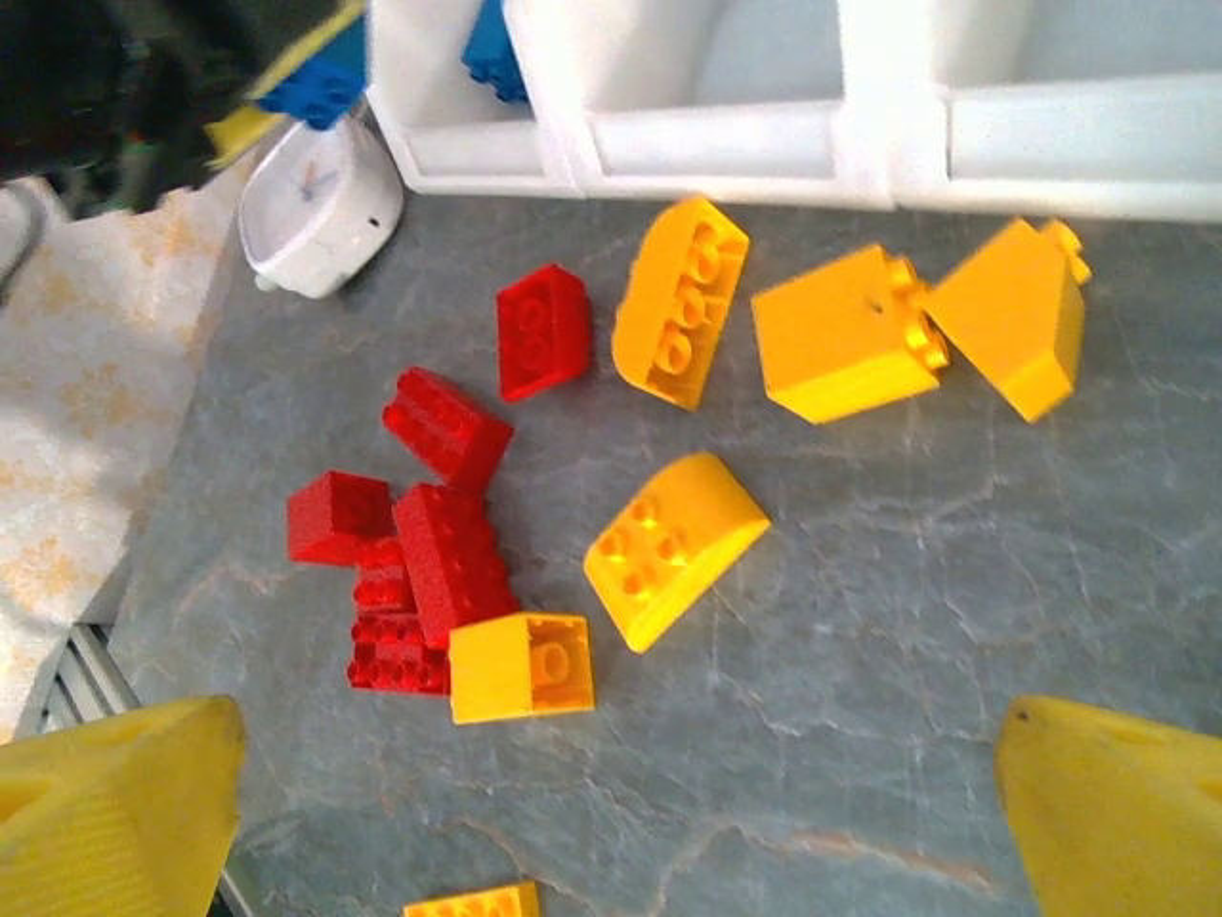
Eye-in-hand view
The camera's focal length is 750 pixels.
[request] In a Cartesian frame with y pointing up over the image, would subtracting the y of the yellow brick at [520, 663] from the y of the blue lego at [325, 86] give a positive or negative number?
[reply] positive
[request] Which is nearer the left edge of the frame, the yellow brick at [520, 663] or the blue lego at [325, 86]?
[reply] the blue lego
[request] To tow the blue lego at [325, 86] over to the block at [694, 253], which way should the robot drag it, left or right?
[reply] right
